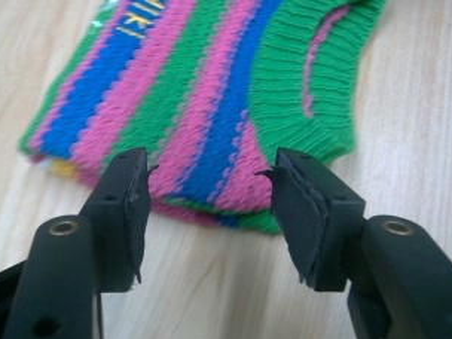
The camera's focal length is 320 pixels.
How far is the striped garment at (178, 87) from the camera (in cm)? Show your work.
Actual size ≈ 14.1 cm
Opposite edges: (69, 64), (350, 124)
Apparent size = √((350 - 69)² + (124 - 64)²) = 287 px
Distance from the camera = focal length × actual size / apparent size = 320 × 14.1 / 287 = 15.7 cm
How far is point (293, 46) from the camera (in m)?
0.152
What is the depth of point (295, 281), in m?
0.120
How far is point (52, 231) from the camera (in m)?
0.073
